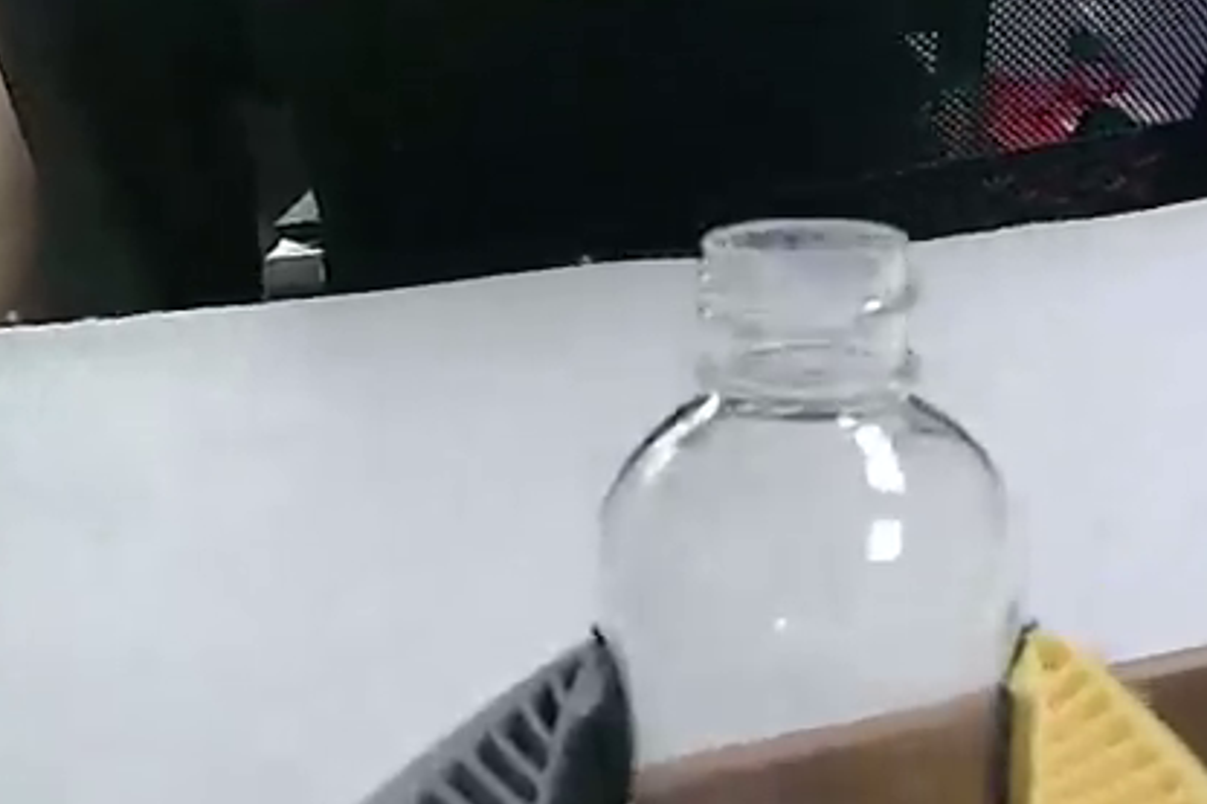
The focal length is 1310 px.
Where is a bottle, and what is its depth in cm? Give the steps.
Pixel: (805, 532)
Opposite edges: (625, 660), (1005, 660)
Size in pixels = 1005 - 625 = 380 px
Physical size ≈ 3.4 cm
Distance = focal length × physical size / size in pixels = 1310 × 3.4 / 380 = 11.7 cm
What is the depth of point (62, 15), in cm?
140.8
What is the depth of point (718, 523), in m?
0.114
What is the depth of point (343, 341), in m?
0.361
